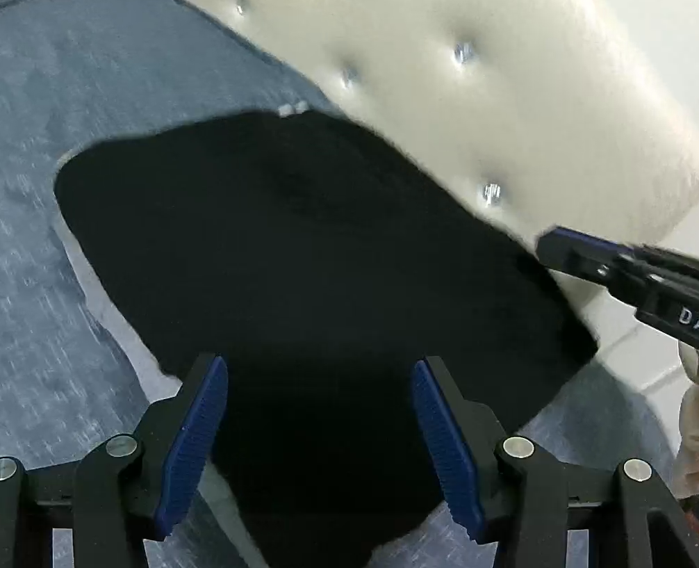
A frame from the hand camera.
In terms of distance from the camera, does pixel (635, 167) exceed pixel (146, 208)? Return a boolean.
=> True
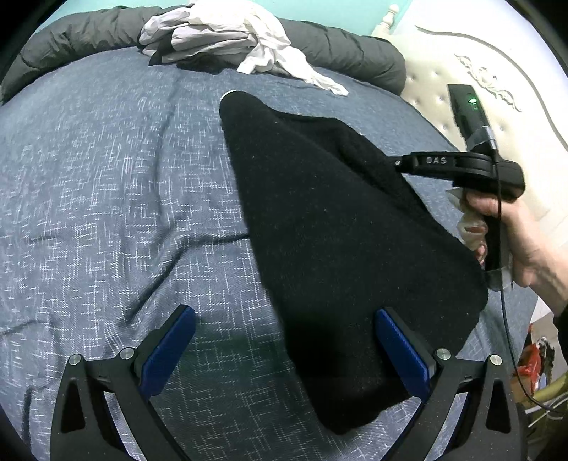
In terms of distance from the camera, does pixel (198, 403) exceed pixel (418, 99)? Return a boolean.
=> False
